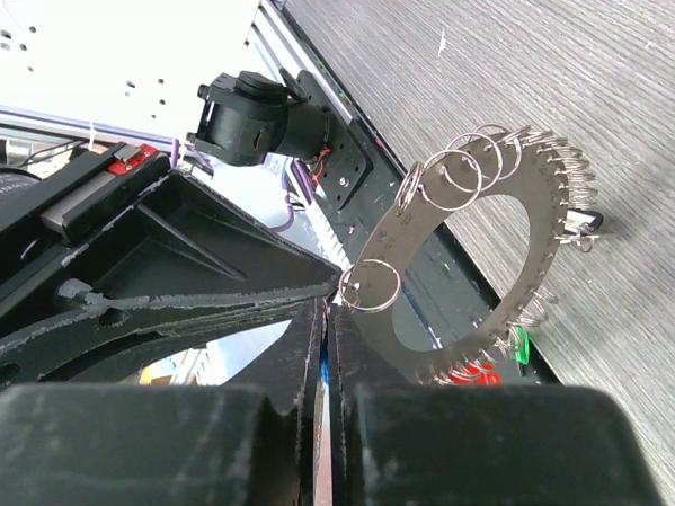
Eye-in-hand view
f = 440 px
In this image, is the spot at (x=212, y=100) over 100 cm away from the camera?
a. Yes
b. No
b
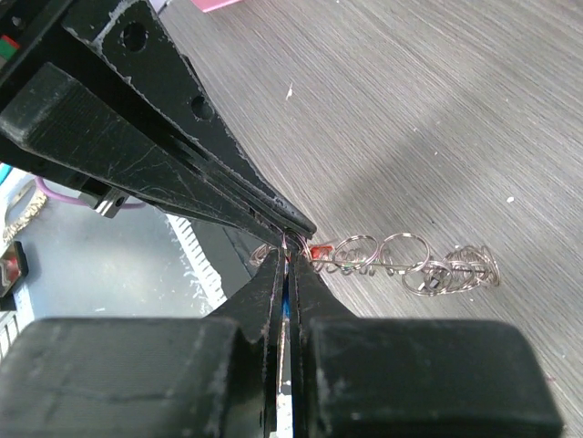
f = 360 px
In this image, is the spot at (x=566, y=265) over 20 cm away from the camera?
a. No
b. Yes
b
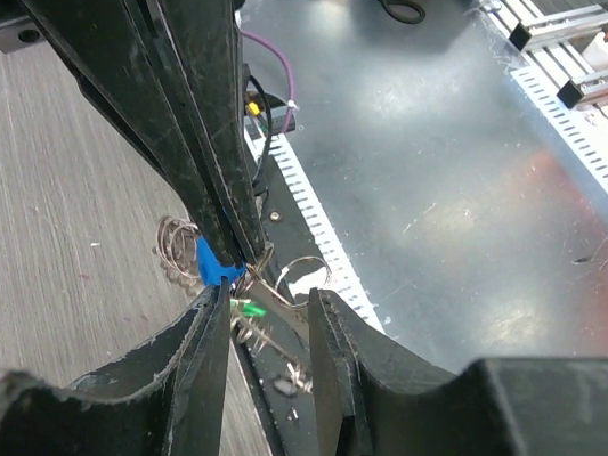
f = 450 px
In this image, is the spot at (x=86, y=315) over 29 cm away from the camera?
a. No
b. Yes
b
